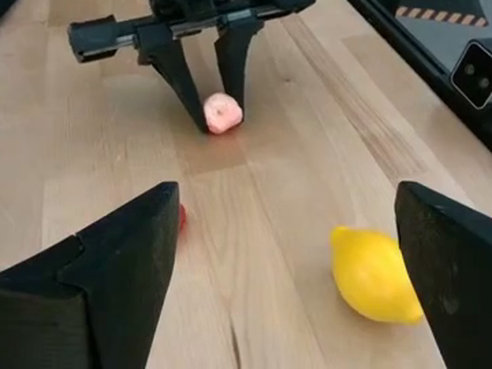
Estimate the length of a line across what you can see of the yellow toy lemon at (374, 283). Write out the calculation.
Actual size ≈ 4.9 cm
Opposite edges: (354, 229), (388, 321)
Apparent size = √((388 − 354)² + (321 − 229)²) = 98 px
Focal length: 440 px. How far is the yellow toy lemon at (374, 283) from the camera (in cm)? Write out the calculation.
Depth = focal length × actual size / apparent size = 440 × 4.9 / 98 = 22.0 cm
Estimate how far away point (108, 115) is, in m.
0.356
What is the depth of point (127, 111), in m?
0.361
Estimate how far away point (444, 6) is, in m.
2.260
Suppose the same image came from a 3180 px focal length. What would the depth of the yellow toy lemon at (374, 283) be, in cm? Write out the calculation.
Depth = focal length × actual size / apparent size = 3180 × 4.9 / 98 = 159.0 cm
